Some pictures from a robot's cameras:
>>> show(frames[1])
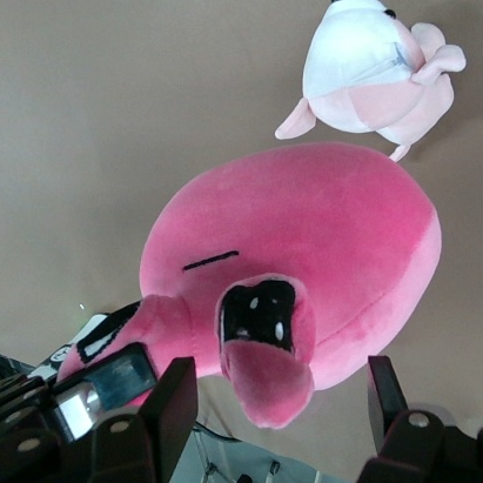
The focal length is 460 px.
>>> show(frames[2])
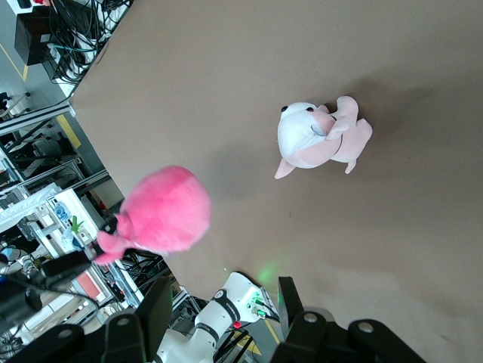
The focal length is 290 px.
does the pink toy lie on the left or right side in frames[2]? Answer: right
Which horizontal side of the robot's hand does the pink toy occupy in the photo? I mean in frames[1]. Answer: right
